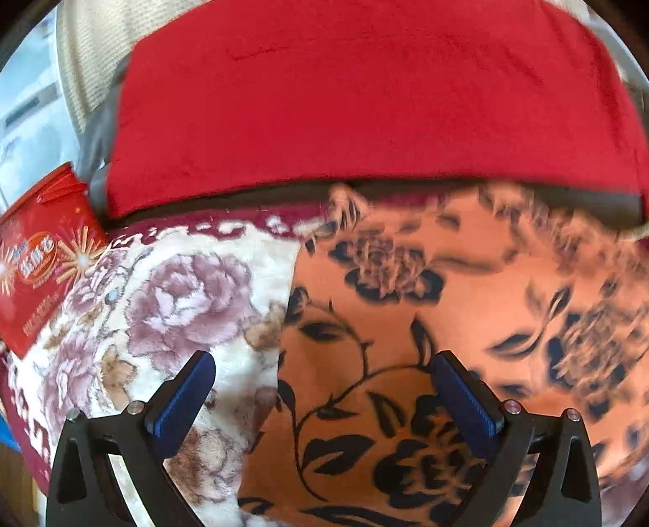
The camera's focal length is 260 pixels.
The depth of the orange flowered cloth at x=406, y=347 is 12.8 cm.
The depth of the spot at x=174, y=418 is 6.5 cm.
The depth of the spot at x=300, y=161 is 34.1 cm.
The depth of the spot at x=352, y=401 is 10.9 cm.
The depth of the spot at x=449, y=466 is 7.3 cm.
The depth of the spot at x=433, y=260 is 17.1 cm.
